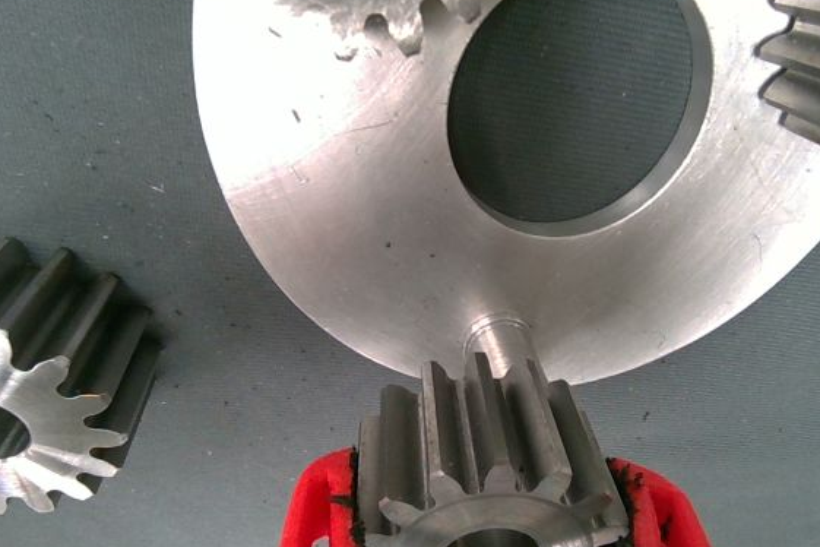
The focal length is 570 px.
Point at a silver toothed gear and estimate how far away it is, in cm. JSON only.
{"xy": [50, 351], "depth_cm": 10.3}
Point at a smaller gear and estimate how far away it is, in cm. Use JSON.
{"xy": [348, 0], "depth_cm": 8.7}
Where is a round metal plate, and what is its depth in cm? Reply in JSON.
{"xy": [348, 201], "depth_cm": 11.2}
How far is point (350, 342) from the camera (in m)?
0.133
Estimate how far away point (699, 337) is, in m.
0.158
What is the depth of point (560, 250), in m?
0.125
